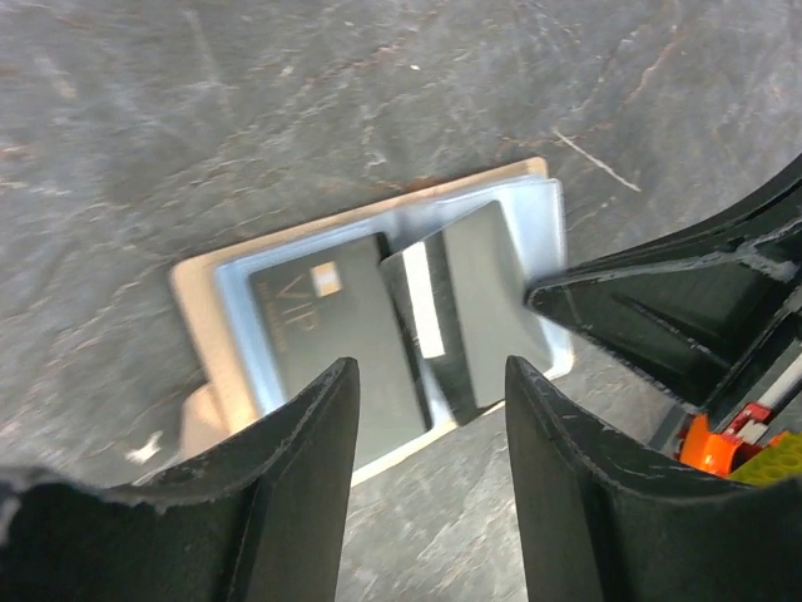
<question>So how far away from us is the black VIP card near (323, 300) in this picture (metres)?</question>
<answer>About 0.20 m.</answer>
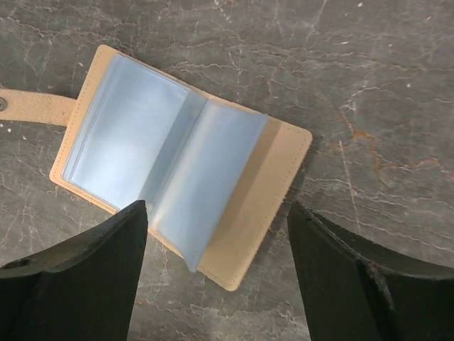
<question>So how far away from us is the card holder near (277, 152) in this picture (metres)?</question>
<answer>About 0.18 m.</answer>
